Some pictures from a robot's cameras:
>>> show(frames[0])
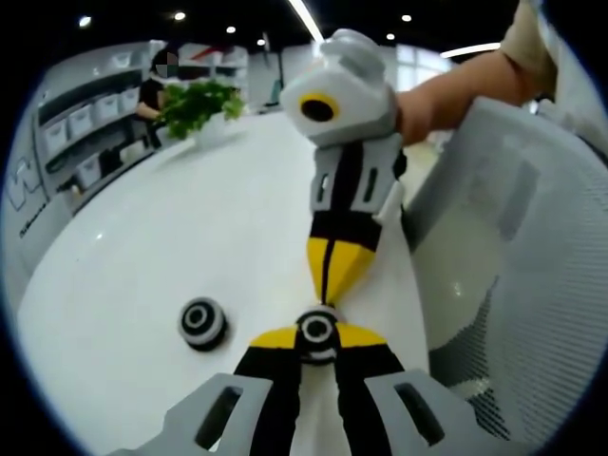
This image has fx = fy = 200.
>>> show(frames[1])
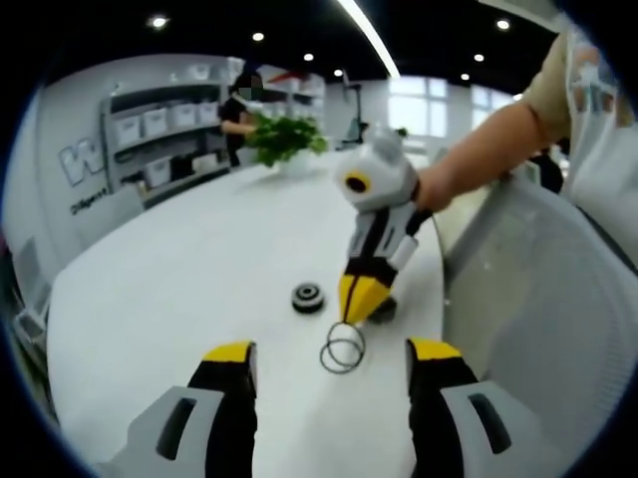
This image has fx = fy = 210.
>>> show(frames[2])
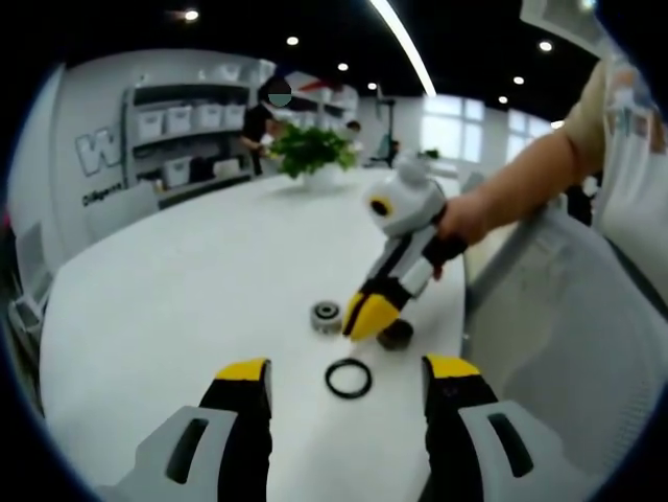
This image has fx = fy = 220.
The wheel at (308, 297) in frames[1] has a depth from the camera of 25.4 cm.
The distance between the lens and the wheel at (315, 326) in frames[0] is 12.2 cm.
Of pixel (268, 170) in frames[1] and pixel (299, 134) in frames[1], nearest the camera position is pixel (299, 134) in frames[1].
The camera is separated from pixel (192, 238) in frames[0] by 23.1 cm.
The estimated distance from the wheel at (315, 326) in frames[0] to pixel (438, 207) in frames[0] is 19.2 cm.
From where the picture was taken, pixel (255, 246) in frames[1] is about 40.5 cm away.
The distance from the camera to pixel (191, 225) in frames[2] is 58.0 cm.
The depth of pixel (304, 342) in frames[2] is 24.2 cm.
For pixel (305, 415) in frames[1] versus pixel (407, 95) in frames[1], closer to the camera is pixel (305, 415) in frames[1].
